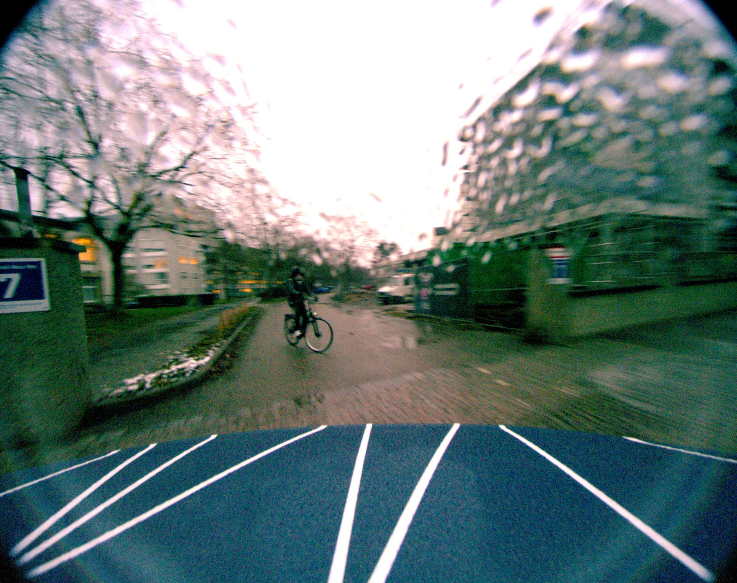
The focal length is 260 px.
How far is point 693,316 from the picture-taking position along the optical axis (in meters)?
7.01

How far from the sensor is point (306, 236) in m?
42.4

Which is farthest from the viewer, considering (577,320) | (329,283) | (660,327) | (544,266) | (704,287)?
(329,283)

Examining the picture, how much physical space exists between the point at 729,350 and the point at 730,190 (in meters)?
40.8

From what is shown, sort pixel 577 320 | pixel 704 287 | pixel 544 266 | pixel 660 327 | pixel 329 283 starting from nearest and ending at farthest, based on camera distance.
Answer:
pixel 544 266, pixel 577 320, pixel 660 327, pixel 704 287, pixel 329 283

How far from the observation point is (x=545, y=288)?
4.96 meters

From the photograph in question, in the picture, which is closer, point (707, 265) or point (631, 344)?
point (631, 344)

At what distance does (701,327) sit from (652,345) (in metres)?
2.56

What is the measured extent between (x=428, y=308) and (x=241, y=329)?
6720 mm

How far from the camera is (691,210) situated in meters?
19.2

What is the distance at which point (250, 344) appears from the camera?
7.13 metres

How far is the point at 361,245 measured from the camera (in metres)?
30.6

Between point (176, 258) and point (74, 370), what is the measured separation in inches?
2252

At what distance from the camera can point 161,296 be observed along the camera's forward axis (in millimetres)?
23855

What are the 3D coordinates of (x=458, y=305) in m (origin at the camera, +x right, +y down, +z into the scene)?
(2.60, 0.31, 7.60)

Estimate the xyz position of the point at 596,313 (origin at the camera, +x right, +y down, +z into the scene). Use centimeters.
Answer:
(484, 42, 552)

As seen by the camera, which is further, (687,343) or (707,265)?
(707,265)

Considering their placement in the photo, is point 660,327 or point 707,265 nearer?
point 660,327

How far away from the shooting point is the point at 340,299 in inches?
1074

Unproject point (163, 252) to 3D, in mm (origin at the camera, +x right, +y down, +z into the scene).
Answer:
(-38648, -7912, 48518)

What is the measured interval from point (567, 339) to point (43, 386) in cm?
734

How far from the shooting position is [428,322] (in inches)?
369

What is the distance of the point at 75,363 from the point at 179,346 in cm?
473
